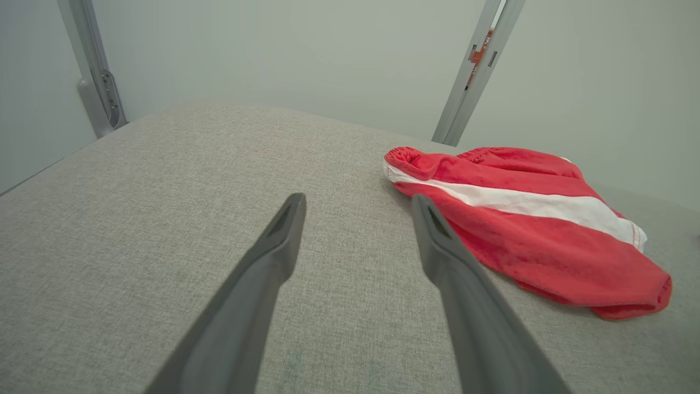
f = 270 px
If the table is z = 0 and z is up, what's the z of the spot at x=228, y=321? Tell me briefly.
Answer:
It's 4.6 inches up.
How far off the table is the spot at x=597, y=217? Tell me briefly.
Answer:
Its height is 1.8 inches.
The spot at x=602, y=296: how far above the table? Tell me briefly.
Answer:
Its height is 0.9 inches.
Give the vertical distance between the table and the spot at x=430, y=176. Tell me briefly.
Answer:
Its height is 1.5 inches.
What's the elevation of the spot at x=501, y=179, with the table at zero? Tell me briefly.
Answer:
It's 1.8 inches up.
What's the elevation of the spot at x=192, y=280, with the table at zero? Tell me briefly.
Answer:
Its height is 0.0 inches.
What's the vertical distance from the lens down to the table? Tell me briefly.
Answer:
It's 7.2 inches up.
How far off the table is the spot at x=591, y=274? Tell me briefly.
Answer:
Its height is 1.2 inches.
